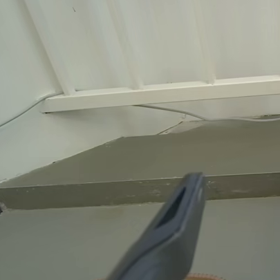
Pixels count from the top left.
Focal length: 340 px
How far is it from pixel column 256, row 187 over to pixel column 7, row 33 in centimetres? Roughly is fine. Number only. 71
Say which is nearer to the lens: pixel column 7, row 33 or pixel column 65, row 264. pixel column 65, row 264
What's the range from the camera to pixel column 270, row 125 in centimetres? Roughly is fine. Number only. 98
